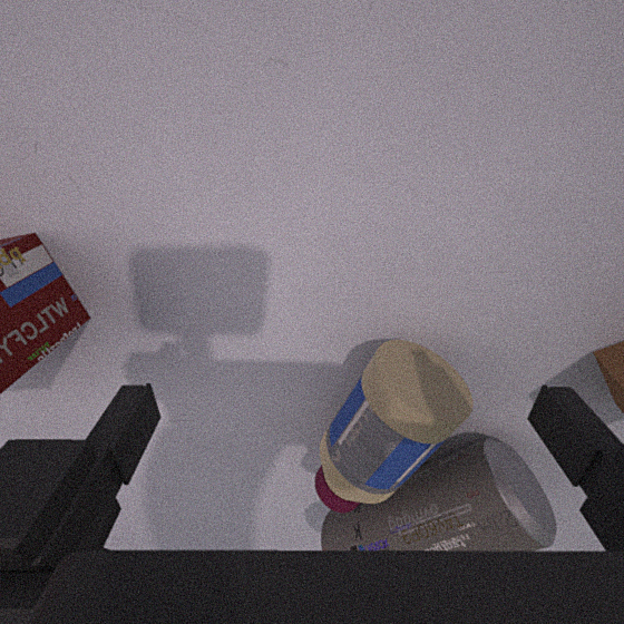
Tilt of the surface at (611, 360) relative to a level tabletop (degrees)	90
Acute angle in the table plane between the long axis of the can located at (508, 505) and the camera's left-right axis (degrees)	49
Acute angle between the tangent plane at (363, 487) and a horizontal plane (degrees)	6
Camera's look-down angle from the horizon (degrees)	56
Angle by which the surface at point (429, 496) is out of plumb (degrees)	10
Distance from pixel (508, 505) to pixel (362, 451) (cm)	7
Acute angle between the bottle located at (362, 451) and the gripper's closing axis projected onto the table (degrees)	70
